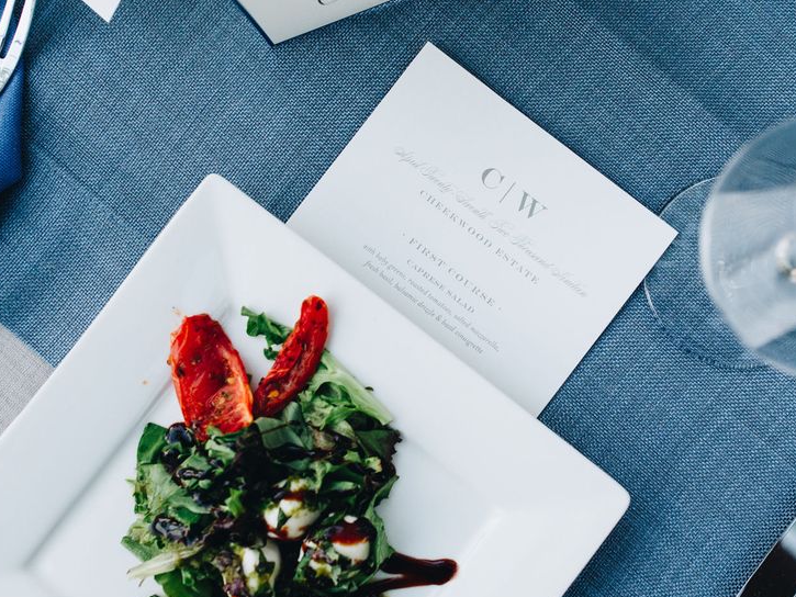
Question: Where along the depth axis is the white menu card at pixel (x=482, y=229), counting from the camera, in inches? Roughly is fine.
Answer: It's about 22 in away.

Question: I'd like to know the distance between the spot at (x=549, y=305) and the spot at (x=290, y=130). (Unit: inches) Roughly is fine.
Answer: They're about 5 in apart.

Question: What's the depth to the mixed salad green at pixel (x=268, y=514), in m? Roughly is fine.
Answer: Somewhere near 0.52 m.

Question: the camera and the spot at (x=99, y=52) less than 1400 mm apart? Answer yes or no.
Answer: Yes

